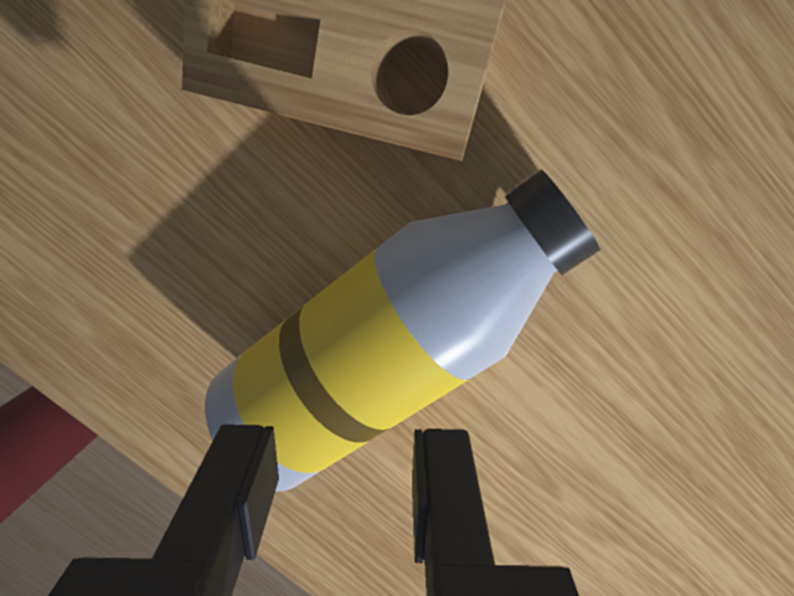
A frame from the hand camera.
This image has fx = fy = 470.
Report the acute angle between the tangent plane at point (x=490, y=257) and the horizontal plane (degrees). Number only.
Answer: 34
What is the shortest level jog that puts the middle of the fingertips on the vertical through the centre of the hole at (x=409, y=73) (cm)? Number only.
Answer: 8.2
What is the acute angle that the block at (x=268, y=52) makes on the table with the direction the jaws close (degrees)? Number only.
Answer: 12
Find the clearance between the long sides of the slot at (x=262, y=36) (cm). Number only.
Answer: 1.5
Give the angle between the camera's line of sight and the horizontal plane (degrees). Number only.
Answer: 68
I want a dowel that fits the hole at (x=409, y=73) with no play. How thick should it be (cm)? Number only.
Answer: 2.2
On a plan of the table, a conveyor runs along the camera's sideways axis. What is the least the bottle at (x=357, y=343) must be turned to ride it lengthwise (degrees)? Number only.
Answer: 39
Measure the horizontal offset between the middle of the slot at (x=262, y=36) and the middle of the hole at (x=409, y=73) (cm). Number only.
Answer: 4.2
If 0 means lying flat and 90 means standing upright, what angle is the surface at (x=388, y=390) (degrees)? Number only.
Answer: 14
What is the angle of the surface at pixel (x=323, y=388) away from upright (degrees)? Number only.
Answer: 76
